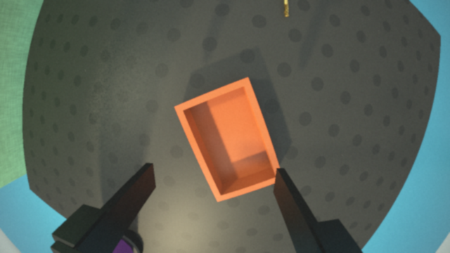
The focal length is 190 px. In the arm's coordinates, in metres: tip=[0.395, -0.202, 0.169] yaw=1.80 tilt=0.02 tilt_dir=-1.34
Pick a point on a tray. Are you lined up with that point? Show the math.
Tray: at (230, 140)
Going straight down, the gripper lands at: (220, 146)
Error right in the image: about 0.011 m
Error up in the image: about 0.009 m
Image right, in the arm's axes = (cos(yaw), sin(yaw)) = (cos(1.80), sin(1.80)) = (-0.227, 0.974)
Image up, in the arm's axes = (-sin(yaw), cos(yaw)) = (-0.974, -0.227)
Move = error right * image right + error up * image up = 0.011 * (-0.227, 0.974) + 0.009 * (-0.974, -0.227) = (-0.011, 0.009) m
New position = tip + move = (0.395, -0.202) + (-0.011, 0.009) = (0.384, -0.193) m
Distance to move = sqrt((-0.011)^2 + 0.009^2) = 0.014 m
Lined up (within 0.02 m)? 0.014 < 0.02, so yes
